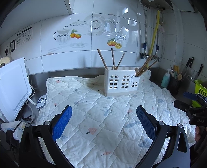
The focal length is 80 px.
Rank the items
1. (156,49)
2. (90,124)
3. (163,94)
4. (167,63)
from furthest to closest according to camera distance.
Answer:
(167,63) → (156,49) → (163,94) → (90,124)

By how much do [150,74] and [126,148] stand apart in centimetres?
61.0

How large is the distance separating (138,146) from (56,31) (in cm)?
65.0

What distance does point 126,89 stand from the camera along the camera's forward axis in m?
0.41

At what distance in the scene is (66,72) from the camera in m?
0.44

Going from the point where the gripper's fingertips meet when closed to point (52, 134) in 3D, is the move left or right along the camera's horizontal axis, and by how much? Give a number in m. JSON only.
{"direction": "left", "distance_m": 0.051}

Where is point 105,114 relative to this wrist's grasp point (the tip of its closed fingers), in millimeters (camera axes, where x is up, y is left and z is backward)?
(-86, -4, -169)

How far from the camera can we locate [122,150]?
6.38 inches

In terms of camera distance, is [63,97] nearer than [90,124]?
No

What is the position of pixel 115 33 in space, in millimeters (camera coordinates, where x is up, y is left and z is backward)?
(318, -73, -429)

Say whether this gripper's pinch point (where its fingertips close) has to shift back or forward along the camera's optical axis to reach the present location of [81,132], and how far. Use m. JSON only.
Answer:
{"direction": "forward", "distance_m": 0.085}

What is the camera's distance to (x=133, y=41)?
1.580 ft

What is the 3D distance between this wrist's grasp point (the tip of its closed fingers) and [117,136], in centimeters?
16.0

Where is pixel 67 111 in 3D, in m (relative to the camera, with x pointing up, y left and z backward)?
(-0.038, 0.049, -0.094)

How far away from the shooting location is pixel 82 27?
366 mm

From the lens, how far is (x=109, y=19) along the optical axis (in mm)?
376

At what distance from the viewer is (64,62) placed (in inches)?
16.98

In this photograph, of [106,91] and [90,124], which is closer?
[90,124]

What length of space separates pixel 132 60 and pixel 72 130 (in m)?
0.56

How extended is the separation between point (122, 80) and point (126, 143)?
277 mm

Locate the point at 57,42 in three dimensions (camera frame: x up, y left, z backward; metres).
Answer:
(0.238, 0.274, -0.364)

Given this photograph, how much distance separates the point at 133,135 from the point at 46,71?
56.6 cm

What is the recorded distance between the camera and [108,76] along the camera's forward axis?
0.36m

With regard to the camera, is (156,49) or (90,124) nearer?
(90,124)

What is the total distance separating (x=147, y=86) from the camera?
0.52 meters

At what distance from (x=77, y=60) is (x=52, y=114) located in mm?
330

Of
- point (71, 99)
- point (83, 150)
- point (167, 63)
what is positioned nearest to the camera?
point (83, 150)
